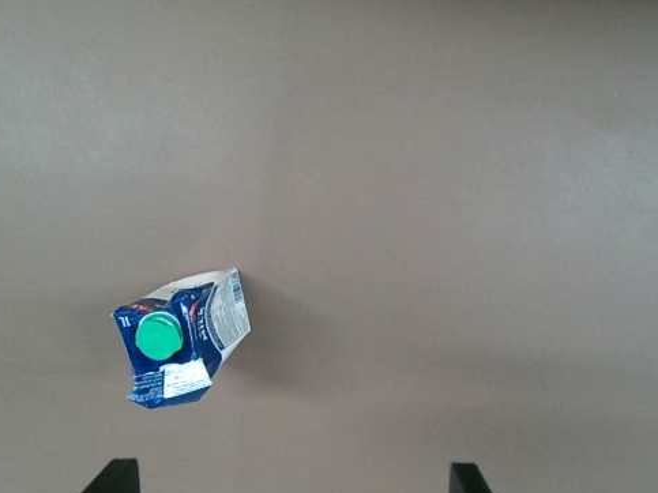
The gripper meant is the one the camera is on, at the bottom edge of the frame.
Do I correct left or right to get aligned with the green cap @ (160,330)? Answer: left
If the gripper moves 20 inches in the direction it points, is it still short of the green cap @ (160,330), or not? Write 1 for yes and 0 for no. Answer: 0
